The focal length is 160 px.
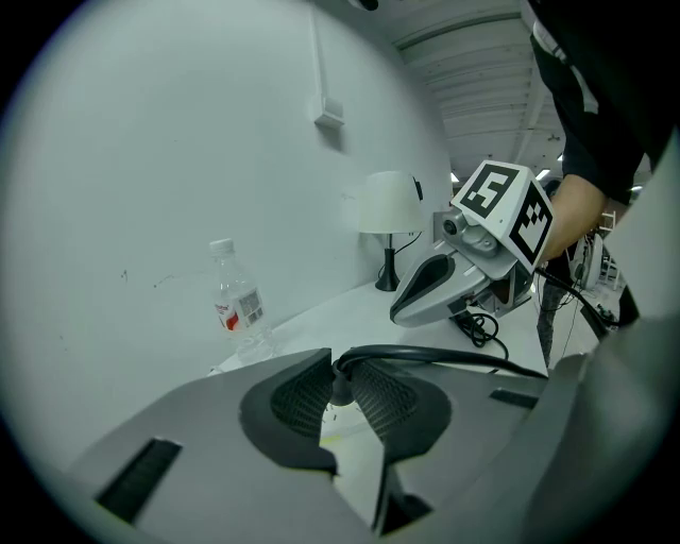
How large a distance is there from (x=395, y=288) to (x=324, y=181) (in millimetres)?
402

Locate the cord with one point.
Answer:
(445, 357)

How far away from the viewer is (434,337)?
0.917ft

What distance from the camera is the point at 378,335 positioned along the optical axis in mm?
314

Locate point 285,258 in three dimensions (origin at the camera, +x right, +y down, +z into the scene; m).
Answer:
(-0.134, -0.033, 0.377)

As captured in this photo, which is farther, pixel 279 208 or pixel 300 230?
pixel 300 230

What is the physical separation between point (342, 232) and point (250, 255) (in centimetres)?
28.2

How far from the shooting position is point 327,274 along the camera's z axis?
0.48m

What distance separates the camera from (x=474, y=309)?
339mm

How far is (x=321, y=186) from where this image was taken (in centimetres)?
41.4

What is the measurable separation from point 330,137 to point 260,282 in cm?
46.3

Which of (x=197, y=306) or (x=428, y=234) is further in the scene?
(x=428, y=234)

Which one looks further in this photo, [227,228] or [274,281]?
[274,281]

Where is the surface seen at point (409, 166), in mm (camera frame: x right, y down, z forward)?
(384, -590, 754)

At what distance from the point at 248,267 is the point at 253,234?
0.237 feet

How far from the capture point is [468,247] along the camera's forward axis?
0.416 feet

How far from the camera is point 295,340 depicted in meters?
0.32

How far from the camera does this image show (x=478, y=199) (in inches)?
4.35
